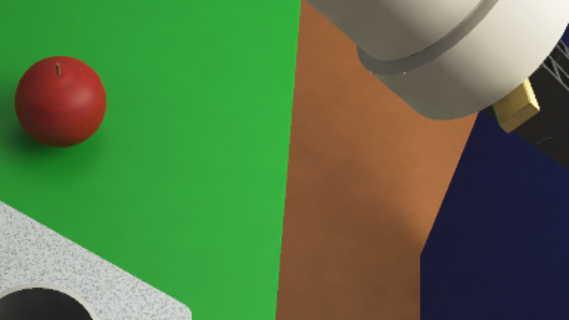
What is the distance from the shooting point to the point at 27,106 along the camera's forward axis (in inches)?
31.21

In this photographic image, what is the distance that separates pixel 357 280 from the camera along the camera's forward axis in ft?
5.628

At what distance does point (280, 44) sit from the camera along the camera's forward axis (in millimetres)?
914

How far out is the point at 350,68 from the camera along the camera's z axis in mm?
1960
